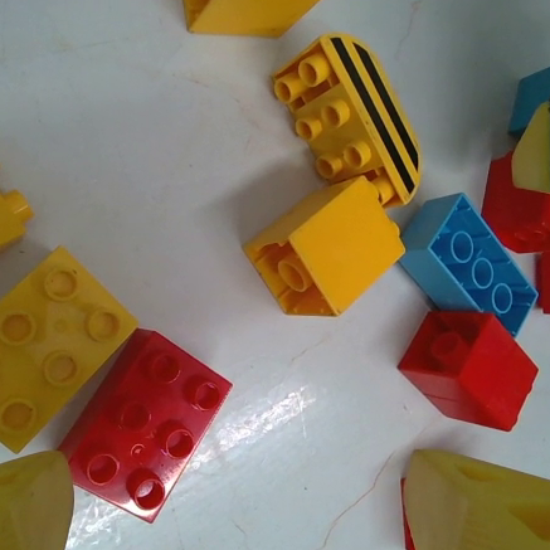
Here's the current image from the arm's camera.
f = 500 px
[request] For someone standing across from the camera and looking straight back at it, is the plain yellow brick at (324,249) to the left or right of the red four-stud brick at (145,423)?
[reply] left
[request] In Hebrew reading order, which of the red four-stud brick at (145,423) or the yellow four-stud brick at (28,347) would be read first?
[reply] the red four-stud brick
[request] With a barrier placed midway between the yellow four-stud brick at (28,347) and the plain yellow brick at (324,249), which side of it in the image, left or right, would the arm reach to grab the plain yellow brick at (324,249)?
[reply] right
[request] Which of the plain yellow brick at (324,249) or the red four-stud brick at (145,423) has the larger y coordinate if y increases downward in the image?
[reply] the red four-stud brick
